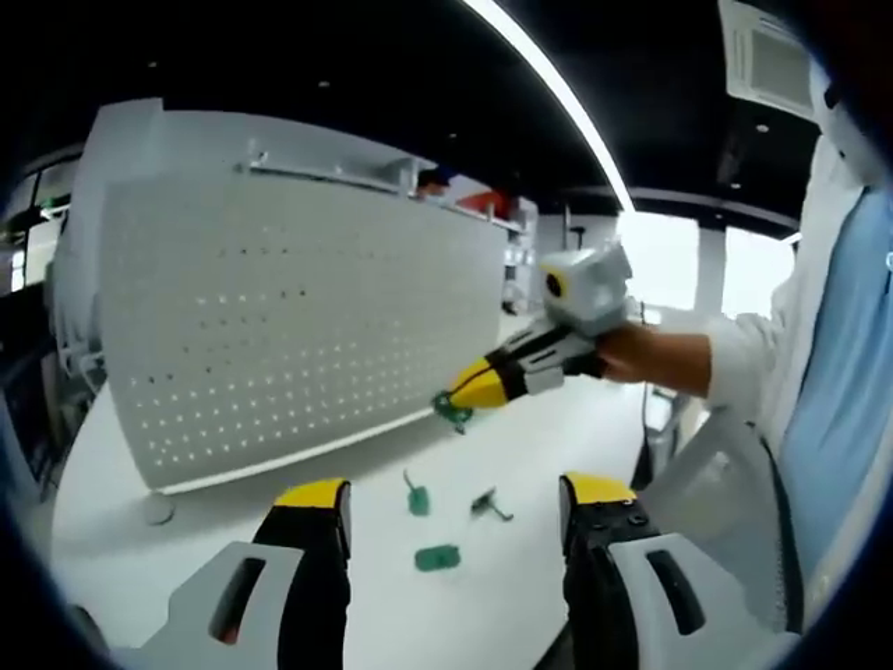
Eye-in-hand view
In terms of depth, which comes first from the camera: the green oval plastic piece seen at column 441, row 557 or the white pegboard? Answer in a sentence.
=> The green oval plastic piece sits closer.
